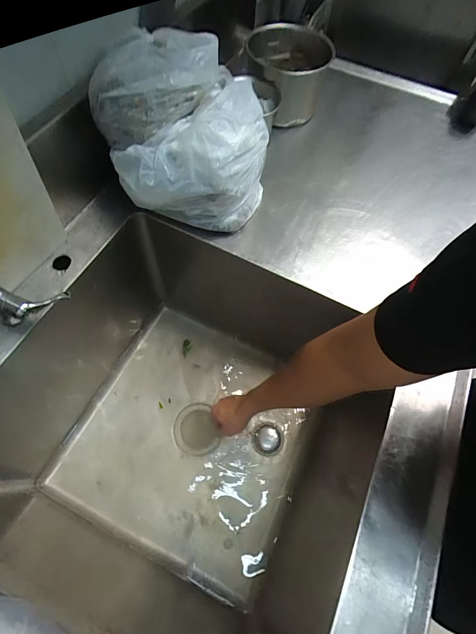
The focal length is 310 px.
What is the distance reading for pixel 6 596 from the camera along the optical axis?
0.327 metres

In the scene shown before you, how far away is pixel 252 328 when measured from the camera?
0.777 meters

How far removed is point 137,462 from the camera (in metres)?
0.699

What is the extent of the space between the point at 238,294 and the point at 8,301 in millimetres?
431

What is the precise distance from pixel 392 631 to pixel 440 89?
1.041 meters

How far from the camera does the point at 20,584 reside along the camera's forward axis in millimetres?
356

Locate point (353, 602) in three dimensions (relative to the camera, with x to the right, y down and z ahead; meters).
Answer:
(0.130, 0.321, 0.352)

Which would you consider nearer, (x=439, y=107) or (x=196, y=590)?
(x=196, y=590)

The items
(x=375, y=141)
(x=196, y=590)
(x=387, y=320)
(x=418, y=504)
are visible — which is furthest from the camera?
(x=375, y=141)

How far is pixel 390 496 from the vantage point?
1.314ft

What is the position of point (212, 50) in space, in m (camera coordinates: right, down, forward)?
(-0.034, -0.352, 0.413)

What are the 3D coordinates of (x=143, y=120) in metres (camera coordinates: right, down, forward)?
(-0.127, -0.265, 0.422)

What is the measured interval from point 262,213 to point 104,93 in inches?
11.38

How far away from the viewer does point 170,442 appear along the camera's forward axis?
719 millimetres

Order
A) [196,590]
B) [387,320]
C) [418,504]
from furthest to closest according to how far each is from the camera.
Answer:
[196,590]
[418,504]
[387,320]

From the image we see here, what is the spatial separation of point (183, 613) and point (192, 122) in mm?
738

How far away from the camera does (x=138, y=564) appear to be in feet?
1.909

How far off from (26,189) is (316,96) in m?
0.556

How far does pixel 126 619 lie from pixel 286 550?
0.372m

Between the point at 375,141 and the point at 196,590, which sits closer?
the point at 196,590

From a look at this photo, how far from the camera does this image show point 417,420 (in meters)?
0.437

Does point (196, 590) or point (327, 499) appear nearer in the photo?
point (196, 590)

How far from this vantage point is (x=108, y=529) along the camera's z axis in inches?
24.84
